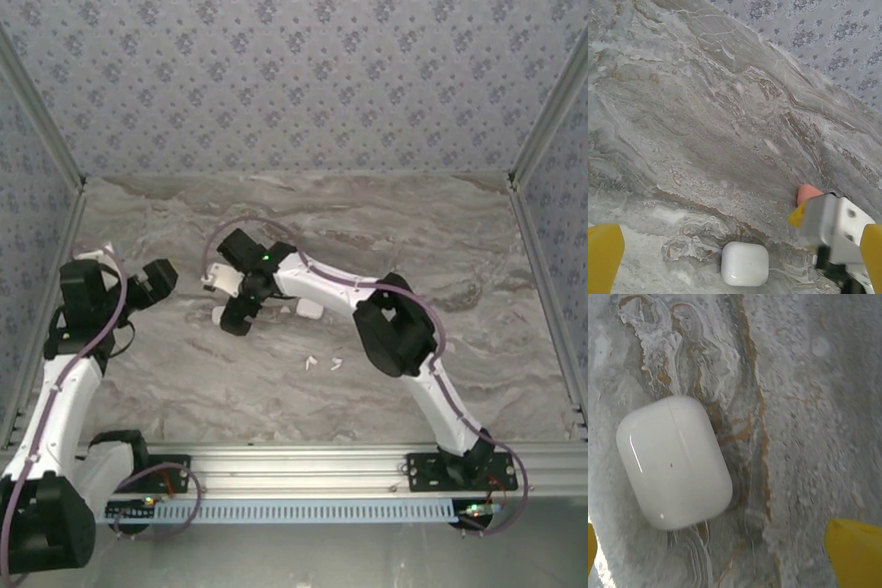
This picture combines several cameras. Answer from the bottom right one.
**What translation of the gripper, in its own frame, lands the fingertips on the closed white charging case at 674,461? [meters]**
Left by 0.015 metres, then up by 0.019 metres, then forward by 0.022 metres

